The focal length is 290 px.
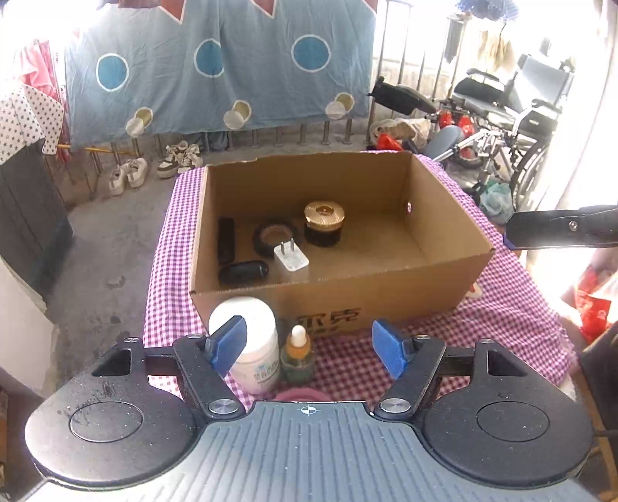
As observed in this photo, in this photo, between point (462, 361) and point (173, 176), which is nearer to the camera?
point (462, 361)

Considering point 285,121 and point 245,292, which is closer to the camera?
point 245,292

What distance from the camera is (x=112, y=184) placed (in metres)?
1.174

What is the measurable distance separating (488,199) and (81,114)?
82.60 inches

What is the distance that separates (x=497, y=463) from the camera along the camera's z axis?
34mm

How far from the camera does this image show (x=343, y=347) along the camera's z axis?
29.5 centimetres

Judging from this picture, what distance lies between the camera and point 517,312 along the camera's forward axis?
1.051 ft

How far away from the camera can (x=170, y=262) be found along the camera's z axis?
360mm

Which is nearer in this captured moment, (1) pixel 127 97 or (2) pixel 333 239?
(2) pixel 333 239

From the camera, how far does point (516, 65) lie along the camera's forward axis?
1064 mm

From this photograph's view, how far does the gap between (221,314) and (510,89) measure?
180.1 cm

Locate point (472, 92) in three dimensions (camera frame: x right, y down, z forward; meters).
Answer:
(0.848, -0.851, 1.169)

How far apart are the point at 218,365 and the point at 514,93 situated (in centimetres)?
180.6

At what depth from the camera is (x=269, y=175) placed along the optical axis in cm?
37.1

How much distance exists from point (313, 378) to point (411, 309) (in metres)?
0.127

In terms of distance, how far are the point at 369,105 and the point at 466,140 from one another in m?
0.770

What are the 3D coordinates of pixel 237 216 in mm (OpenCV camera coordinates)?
(-104, -56, 404)

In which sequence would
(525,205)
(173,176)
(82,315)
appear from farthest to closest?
1. (173,176)
2. (525,205)
3. (82,315)

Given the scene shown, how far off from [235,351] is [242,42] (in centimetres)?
145.1

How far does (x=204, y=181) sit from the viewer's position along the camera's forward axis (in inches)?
12.37

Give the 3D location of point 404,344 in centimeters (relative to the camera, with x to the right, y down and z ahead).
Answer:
(3.6, 3.4, 10.2)

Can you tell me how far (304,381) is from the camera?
0.253 m

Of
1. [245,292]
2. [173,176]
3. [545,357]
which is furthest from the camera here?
[173,176]
